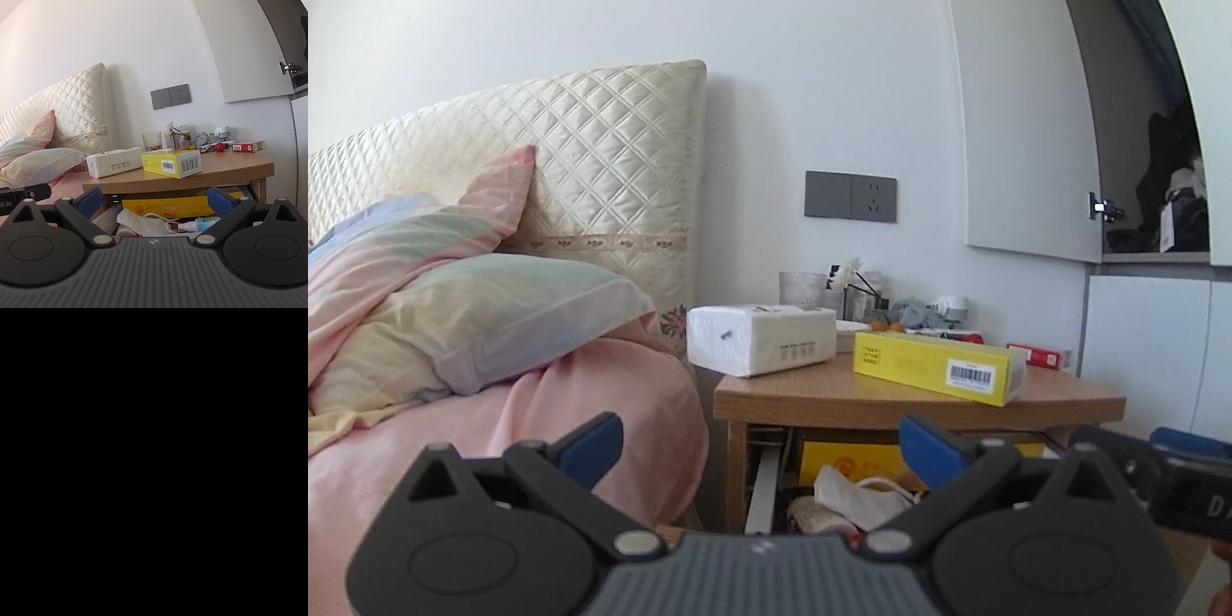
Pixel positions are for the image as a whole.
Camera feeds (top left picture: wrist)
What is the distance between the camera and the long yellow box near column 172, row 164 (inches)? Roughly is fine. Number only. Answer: 12
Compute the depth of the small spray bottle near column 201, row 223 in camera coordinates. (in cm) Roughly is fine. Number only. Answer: 31
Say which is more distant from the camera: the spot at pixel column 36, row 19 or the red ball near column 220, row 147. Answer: spot at pixel column 36, row 19
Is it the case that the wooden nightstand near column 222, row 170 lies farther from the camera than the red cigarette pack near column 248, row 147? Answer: no
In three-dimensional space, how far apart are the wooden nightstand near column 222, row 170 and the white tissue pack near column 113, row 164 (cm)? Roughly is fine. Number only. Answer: 26
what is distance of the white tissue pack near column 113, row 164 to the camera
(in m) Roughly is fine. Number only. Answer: 0.43
